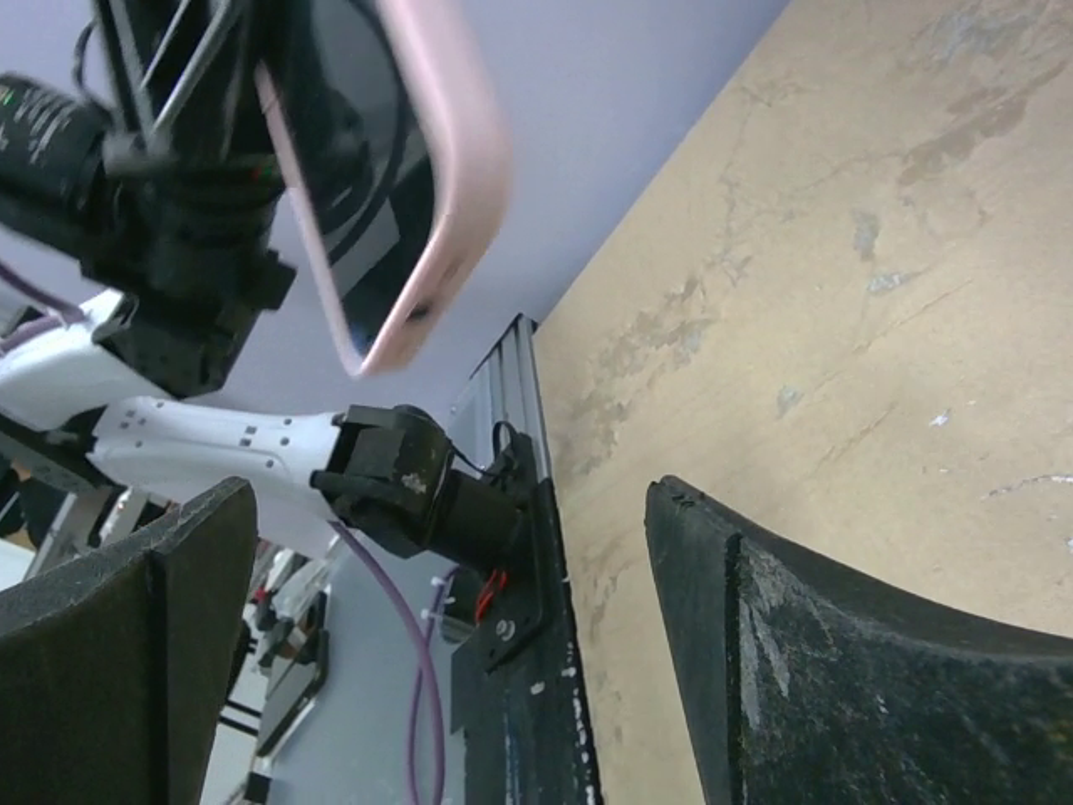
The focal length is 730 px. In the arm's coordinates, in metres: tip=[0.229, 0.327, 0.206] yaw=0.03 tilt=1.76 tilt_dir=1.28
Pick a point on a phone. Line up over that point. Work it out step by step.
Phone: pixel (389, 135)
Spot straight below the gripper: (1043, 786)
Gap right in the image ≈ 0.050 m (measured in the arm's xy plane; from this camera angle, the point appears left of the landing spot)
Gap up in the image ≈ 0.017 m
Image right, in the arm's axes = (cos(yaw), sin(yaw)) = (cos(0.03), sin(0.03)) = (1.000, 0.030)
Image up, in the arm's axes = (-sin(yaw), cos(yaw)) = (-0.030, 1.000)
Move = gap right × image right + gap up × image up = 0.050 × (1.000, 0.030) + 0.017 × (-0.030, 1.000) = (0.049, 0.019) m
Goal = tip + move = (0.229, 0.327) + (0.049, 0.019) = (0.278, 0.346) m
Length of the move = √(0.049² + 0.019²) = 0.053 m
Already lined up (within 0.02 m)? 0.053 ≥ 0.02, so no
